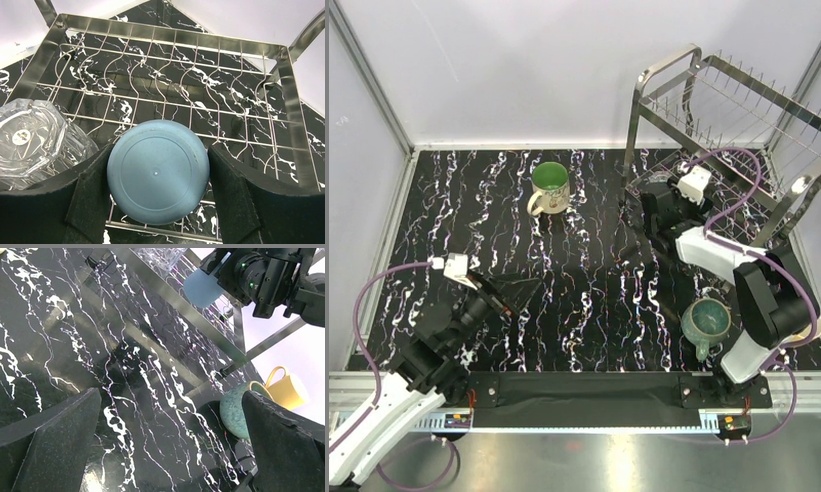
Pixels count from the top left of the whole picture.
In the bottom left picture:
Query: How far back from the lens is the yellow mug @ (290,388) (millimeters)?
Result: Approx. 631 mm
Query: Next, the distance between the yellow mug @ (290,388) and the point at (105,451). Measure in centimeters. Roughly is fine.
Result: Approx. 49 cm
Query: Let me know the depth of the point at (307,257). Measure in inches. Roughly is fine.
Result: Approx. 13 in
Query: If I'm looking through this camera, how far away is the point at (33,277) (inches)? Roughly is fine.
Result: Approx. 16 in
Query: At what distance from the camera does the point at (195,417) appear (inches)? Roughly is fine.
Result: Approx. 19 in
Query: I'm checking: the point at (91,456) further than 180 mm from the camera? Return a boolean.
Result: True
